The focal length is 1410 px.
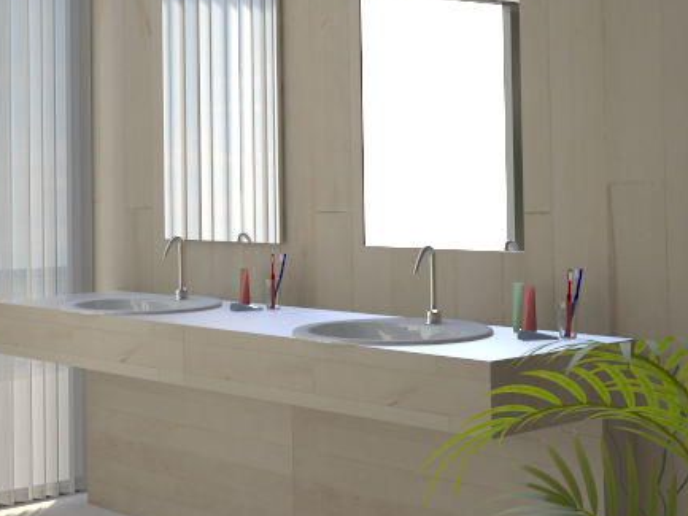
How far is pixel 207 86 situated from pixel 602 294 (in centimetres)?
180

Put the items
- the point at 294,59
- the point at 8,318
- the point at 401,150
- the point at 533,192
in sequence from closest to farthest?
the point at 533,192 → the point at 401,150 → the point at 294,59 → the point at 8,318

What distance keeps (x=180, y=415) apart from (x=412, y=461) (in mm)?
1132

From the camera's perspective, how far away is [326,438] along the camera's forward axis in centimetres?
428

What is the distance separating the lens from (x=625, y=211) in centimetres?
355

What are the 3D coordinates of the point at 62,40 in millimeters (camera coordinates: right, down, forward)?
(-1057, -819, 5267)

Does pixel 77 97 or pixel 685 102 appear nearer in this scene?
pixel 685 102

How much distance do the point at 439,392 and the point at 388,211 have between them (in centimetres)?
100

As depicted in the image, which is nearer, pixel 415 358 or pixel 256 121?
pixel 415 358

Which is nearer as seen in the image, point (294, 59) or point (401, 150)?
point (401, 150)

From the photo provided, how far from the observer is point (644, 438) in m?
3.56

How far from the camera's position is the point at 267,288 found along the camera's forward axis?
448cm

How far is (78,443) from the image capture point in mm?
5409

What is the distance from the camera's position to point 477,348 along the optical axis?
3.44 metres

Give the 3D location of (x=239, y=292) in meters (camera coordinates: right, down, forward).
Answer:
(-0.33, 0.11, 4.55)

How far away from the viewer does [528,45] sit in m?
3.76

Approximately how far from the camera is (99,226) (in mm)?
5449

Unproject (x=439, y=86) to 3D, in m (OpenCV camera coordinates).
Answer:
(0.28, -0.50, 4.03)

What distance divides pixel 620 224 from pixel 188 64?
1.93 metres

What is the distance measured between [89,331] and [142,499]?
2.71ft

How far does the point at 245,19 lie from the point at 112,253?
3.93ft

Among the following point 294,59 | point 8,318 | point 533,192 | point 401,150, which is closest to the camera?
point 533,192

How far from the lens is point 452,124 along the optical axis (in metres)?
4.00
